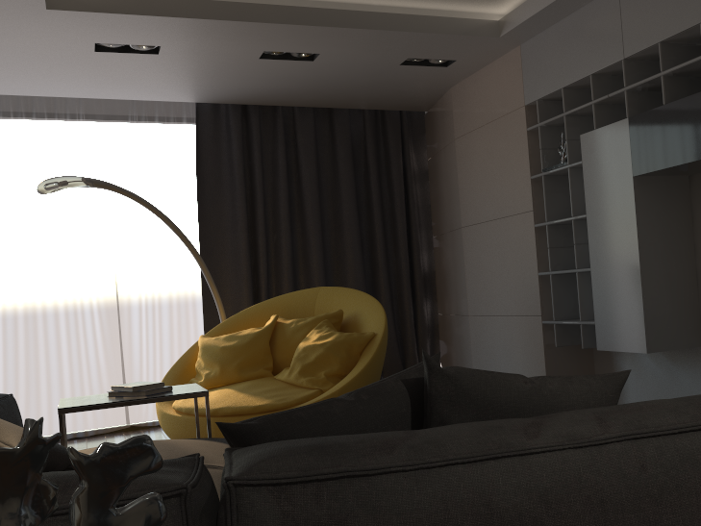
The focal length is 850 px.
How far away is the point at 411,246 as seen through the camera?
7561mm

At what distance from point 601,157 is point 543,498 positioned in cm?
366

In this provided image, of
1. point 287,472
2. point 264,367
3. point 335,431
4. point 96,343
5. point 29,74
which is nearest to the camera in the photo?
point 287,472

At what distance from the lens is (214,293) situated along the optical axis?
620cm

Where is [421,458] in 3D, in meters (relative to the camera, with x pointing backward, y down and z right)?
(-1.37, 0.32, 0.11)

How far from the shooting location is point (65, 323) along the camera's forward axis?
22.5 feet

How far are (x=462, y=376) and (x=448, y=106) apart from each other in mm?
5335

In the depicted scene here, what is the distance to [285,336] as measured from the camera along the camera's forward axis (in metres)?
5.41

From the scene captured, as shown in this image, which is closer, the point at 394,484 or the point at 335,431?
the point at 394,484

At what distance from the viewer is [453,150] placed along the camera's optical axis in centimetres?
670

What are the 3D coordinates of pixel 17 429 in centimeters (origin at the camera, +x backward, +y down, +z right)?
(-265, 49, -96)

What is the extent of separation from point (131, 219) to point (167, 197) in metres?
0.33

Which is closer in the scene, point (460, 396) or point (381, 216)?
point (460, 396)

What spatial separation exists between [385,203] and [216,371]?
2.74 m

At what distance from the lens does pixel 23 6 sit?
179 inches

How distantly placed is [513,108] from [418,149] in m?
2.02

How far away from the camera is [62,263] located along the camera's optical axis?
6.88 m

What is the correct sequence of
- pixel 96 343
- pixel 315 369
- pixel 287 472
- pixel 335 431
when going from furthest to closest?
1. pixel 96 343
2. pixel 315 369
3. pixel 335 431
4. pixel 287 472

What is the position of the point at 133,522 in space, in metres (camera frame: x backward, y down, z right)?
(-0.90, 0.26, -0.22)

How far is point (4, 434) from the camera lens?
2.57m

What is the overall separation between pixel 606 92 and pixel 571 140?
39cm

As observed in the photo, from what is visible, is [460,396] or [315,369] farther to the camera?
[315,369]

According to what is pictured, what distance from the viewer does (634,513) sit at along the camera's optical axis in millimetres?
1346
